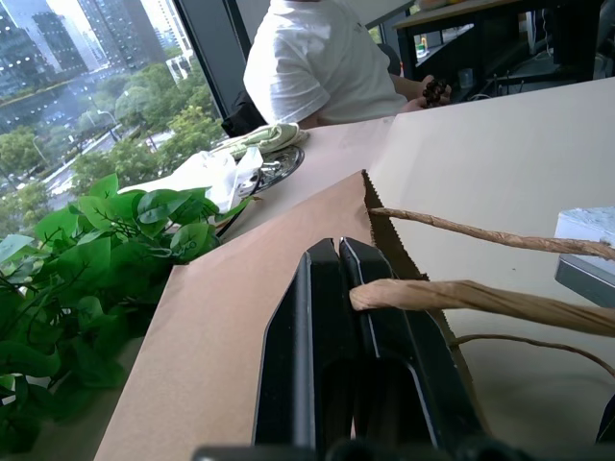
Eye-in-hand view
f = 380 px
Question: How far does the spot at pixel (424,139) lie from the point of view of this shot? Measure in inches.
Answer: 21.1 inches

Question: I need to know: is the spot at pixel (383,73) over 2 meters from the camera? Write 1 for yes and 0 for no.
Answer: 0

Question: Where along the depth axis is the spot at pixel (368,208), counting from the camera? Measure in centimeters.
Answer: 14.5 centimeters

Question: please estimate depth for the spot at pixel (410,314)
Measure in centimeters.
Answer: 6.4 centimeters

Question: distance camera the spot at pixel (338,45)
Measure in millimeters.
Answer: 905 millimeters

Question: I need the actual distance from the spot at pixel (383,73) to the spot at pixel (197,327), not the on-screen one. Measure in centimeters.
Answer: 97.2 centimeters

